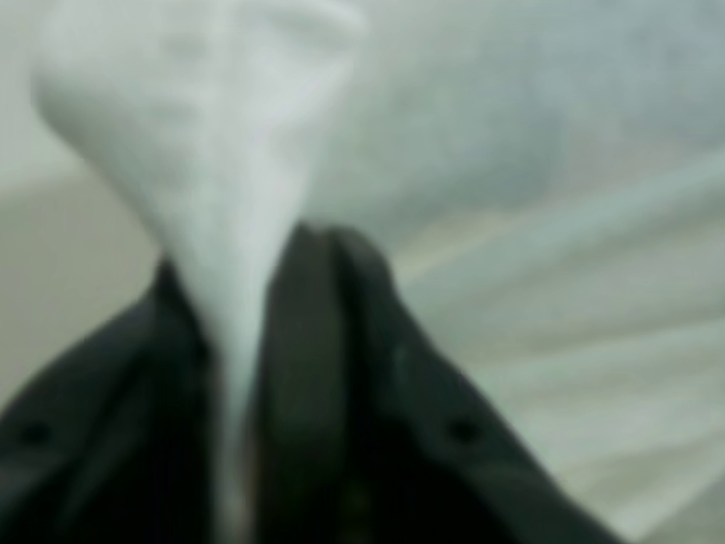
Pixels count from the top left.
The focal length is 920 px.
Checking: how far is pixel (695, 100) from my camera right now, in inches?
Roughly 7.4 in from the viewpoint.
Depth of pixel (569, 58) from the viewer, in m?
0.190 m or so.
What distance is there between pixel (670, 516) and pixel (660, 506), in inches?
~0.1 in
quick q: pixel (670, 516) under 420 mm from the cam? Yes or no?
Yes
